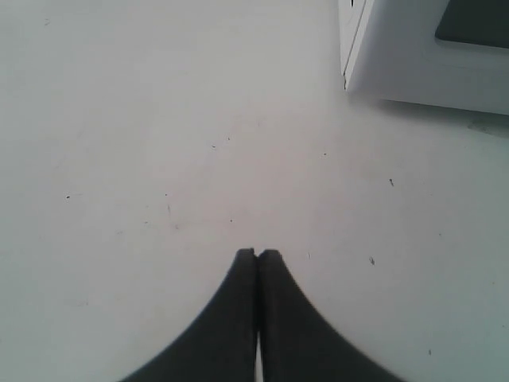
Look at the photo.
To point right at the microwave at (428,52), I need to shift fourteen centimetres right and five centimetres up.
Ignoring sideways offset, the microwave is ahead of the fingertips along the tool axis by twenty-three centimetres.
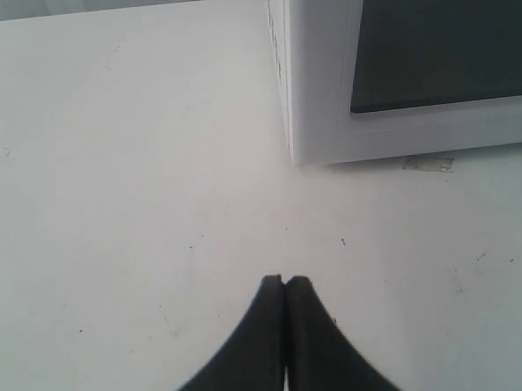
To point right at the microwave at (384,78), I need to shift nine centimetres right and three centimetres up.
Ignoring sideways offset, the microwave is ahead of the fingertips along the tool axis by twenty-eight centimetres.
